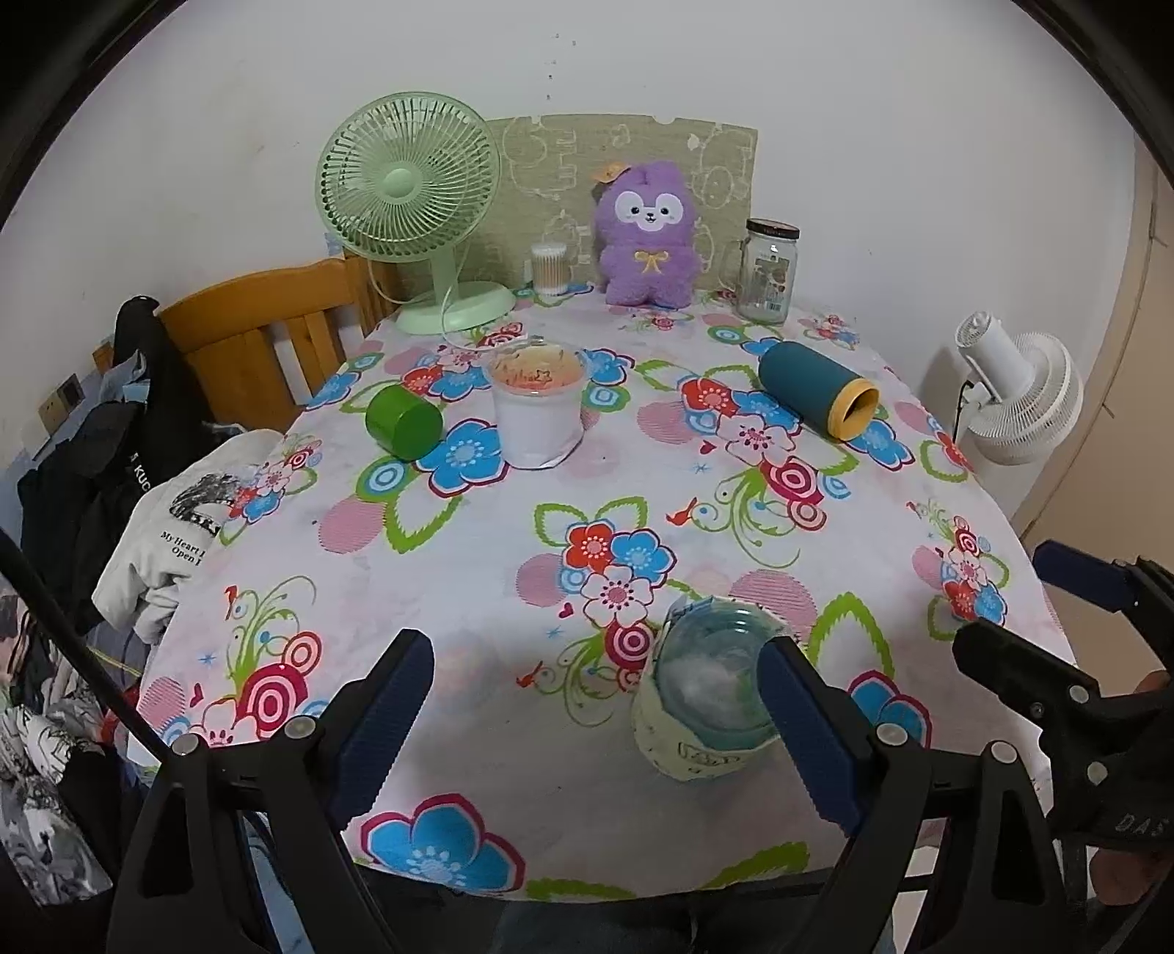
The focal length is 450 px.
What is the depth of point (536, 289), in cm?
62.3
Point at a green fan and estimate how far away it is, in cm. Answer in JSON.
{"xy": [412, 213], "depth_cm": 38.8}
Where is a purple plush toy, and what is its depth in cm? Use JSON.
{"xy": [646, 235], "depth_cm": 51.1}
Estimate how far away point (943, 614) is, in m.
0.230
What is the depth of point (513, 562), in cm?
27.5
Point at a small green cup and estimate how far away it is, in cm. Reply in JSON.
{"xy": [402, 423], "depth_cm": 31.8}
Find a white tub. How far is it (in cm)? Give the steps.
Location: (536, 415)
Edge pixels: (494, 412), (582, 393)
Span in pixels = √((582 − 494)² + (412 − 393)²) = 90 px
Physical span ≈ 6.2 cm
Depth = focal length × physical span / span in pixels = 450 × 6.2 / 90 = 31.0 cm
